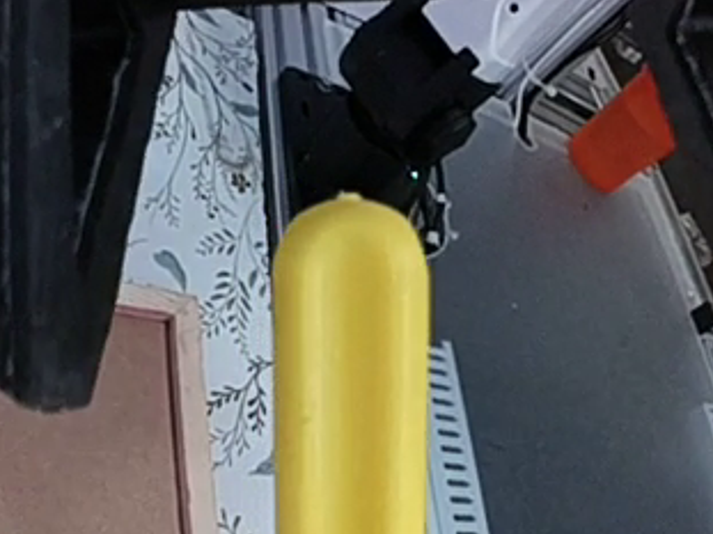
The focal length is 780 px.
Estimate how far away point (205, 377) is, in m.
0.380
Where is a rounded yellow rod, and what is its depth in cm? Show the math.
Location: (349, 278)
Endpoints: (278, 505), (425, 505)
Span in pixels = 425 − 278 = 147 px
Physical span ≈ 1.6 cm
Distance from the camera = focal length × physical span ÷ span in pixels = 780 × 1.6 ÷ 147 = 8.5 cm
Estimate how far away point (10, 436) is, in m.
0.312
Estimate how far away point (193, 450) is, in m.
0.355
